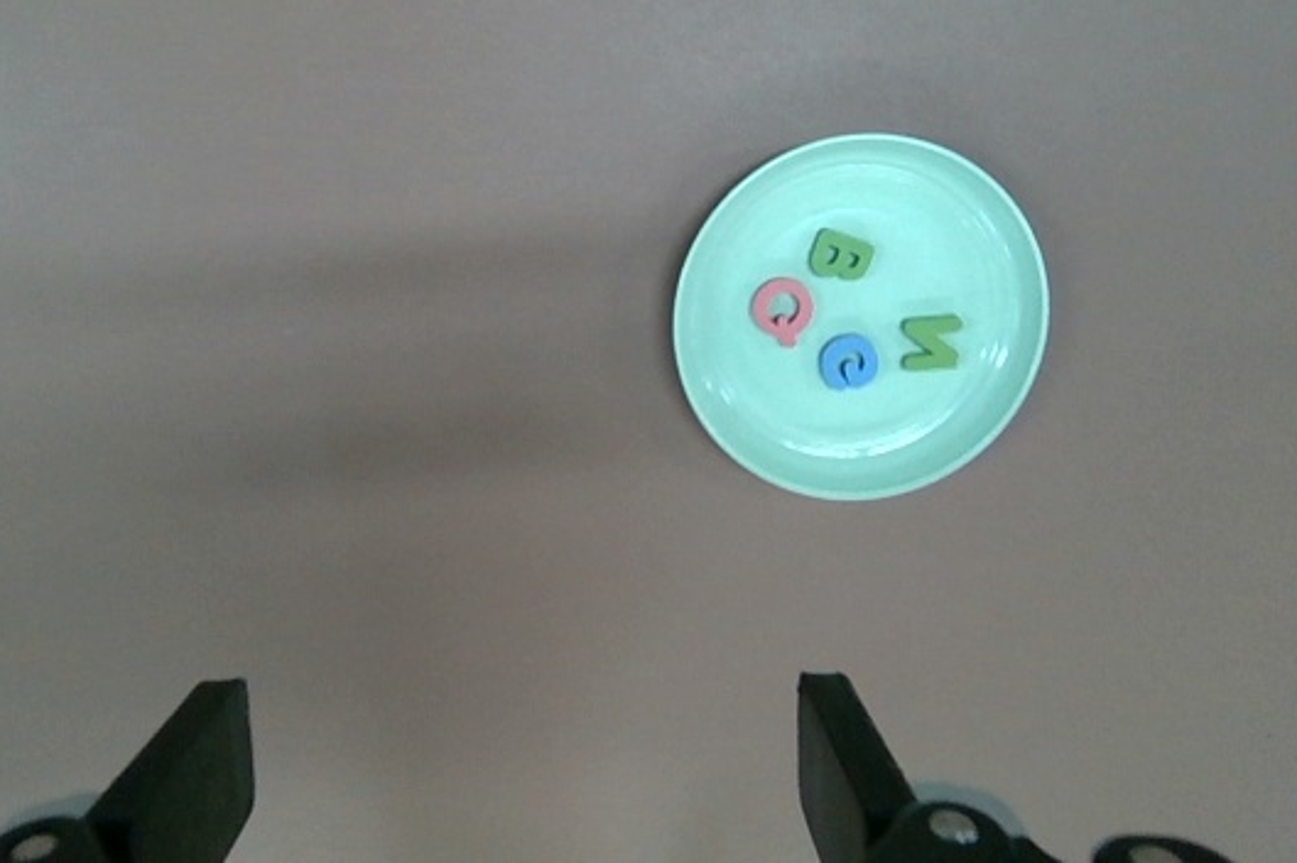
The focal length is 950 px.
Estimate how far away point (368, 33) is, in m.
0.501
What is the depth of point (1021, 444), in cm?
53.6
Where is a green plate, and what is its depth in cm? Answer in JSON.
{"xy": [861, 307], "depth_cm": 52.0}
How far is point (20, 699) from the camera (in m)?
0.603
